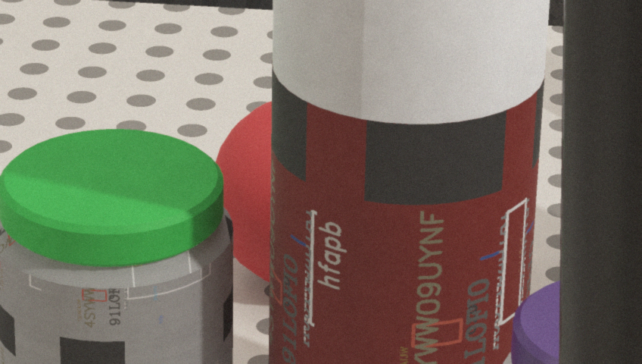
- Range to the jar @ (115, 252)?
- 778 mm.
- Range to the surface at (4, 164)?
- 1055 mm.
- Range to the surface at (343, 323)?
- 781 mm.
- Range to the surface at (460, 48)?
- 734 mm.
